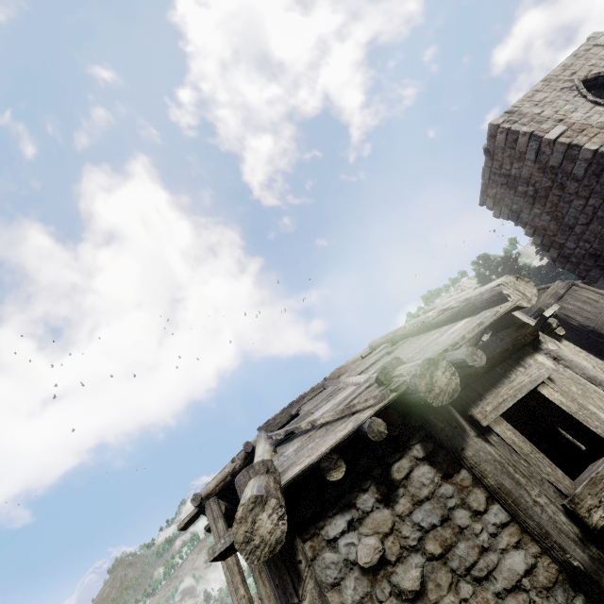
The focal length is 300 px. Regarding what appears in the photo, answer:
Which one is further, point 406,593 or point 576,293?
point 576,293

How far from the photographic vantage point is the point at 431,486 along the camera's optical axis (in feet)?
12.0

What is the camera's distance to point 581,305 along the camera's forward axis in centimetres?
1839

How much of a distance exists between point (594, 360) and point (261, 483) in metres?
7.78

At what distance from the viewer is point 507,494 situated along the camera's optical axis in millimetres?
3365

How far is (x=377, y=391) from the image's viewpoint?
4.58 metres

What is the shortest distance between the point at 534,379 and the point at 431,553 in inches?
106

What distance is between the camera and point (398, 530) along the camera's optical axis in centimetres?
343

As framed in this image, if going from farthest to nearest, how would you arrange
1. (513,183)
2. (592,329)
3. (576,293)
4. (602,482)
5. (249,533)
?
(576,293) → (592,329) → (513,183) → (602,482) → (249,533)

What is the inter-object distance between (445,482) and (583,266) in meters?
14.3

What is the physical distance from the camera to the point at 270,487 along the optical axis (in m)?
3.46

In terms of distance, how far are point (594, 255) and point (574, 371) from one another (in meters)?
11.5

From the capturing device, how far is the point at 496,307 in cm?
466

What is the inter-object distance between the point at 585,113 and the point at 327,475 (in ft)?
47.7

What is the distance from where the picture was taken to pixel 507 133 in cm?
1155

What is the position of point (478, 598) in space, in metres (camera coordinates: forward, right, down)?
(2.96, 1.73, 2.90)

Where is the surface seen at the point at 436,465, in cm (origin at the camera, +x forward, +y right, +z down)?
(377, 168, 205)

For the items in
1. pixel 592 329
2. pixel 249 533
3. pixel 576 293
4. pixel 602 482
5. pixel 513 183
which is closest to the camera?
pixel 249 533

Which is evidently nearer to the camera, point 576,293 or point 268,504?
point 268,504

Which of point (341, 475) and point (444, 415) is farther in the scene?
point (444, 415)

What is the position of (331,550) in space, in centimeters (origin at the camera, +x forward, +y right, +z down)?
(340, 33, 280)

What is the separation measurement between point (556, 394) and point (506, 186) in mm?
12307

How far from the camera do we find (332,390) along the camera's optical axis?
25.6 feet
